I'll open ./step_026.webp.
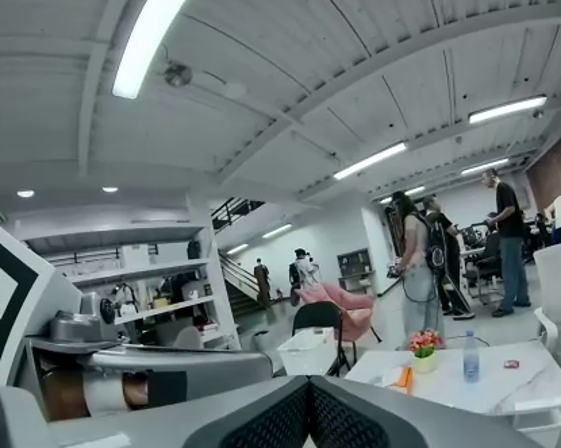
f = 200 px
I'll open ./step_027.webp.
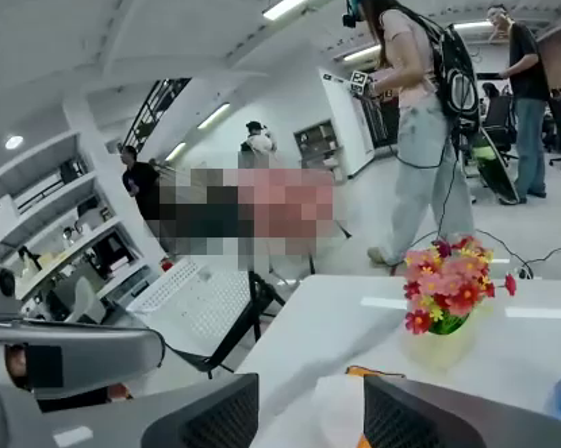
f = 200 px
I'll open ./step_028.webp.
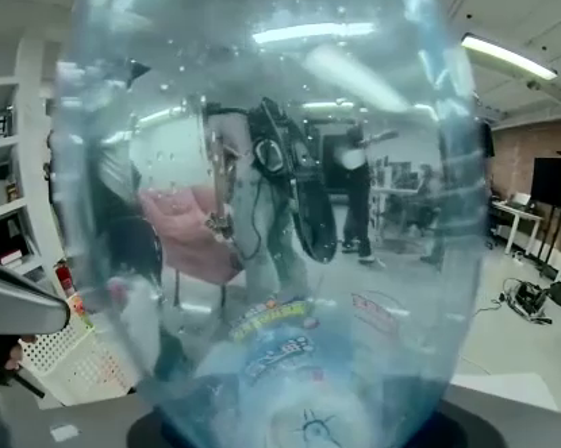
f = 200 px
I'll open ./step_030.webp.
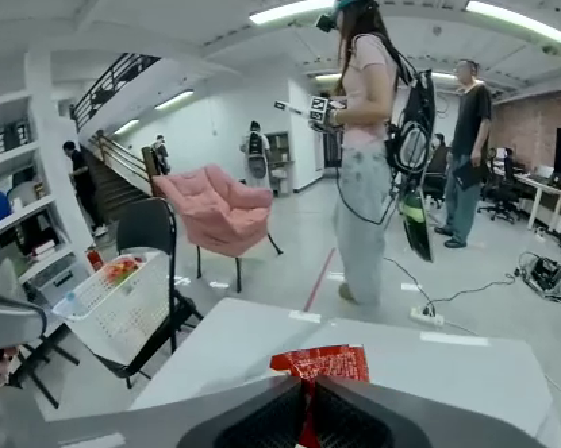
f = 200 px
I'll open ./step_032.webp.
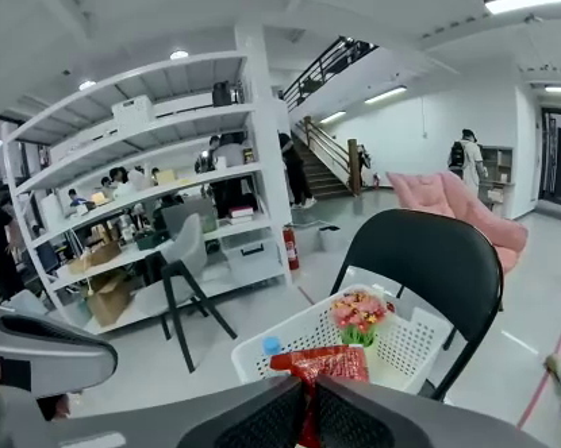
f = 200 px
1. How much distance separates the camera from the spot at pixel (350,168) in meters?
4.43
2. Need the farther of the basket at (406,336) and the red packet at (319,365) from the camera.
basket
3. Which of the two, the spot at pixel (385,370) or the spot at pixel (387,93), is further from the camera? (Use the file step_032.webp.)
spot at pixel (387,93)
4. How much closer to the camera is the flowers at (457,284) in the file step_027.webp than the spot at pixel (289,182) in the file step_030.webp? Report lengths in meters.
4.16
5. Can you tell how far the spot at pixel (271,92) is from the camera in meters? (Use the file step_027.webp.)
4.31
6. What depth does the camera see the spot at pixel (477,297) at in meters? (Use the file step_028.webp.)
1.21
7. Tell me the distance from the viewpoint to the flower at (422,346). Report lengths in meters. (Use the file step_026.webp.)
0.65
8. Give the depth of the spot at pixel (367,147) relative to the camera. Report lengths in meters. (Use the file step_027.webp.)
5.20
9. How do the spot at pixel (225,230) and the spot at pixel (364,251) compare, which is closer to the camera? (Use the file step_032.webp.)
spot at pixel (364,251)
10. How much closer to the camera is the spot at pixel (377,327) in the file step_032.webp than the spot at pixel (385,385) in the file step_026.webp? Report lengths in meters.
0.15
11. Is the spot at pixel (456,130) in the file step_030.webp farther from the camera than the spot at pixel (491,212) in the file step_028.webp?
no
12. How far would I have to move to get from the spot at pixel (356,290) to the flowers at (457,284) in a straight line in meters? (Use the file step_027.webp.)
0.32
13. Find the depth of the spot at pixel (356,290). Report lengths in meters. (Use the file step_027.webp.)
0.48
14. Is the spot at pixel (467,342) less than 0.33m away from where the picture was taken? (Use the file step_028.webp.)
no
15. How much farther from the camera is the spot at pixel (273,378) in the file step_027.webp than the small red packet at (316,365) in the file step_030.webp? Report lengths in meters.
0.24
